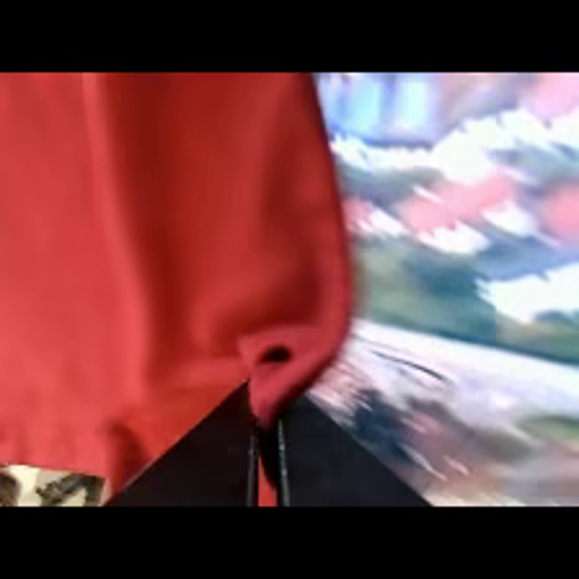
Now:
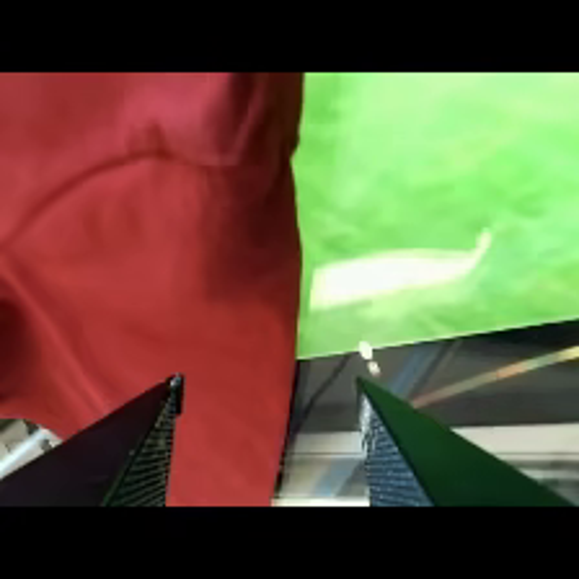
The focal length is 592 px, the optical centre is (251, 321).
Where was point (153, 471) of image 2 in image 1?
on the gripper
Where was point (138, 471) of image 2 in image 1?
on the gripper
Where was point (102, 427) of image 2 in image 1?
on the gripper
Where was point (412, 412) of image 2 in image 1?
on the gripper
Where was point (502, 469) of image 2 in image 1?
on the gripper
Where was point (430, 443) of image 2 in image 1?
on the gripper
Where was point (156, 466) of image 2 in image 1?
on the gripper
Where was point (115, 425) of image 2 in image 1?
on the gripper
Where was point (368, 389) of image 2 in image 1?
on the gripper
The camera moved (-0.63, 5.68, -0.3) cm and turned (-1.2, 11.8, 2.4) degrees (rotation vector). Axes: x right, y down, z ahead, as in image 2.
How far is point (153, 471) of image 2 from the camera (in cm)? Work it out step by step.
Same point in image 1: it moves with the camera, so can't triangulate
Estimated depth ≈ 14.1 cm
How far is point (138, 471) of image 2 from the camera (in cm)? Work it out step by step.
Same point in image 1: it moves with the camera, so can't triangulate
Estimated depth ≈ 12.9 cm
